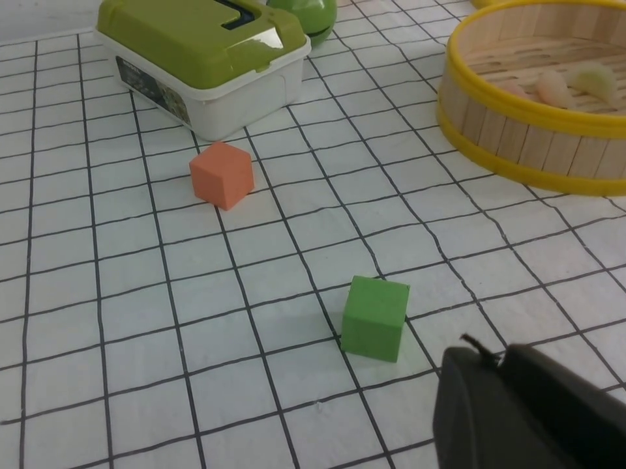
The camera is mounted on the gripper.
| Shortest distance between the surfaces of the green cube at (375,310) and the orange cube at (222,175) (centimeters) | 13.8 cm |
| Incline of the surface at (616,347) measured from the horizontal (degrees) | 0 deg |
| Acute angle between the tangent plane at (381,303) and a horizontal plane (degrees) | 1 deg |
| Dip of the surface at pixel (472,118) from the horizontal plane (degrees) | 89 deg |
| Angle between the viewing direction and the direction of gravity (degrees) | 47 deg |
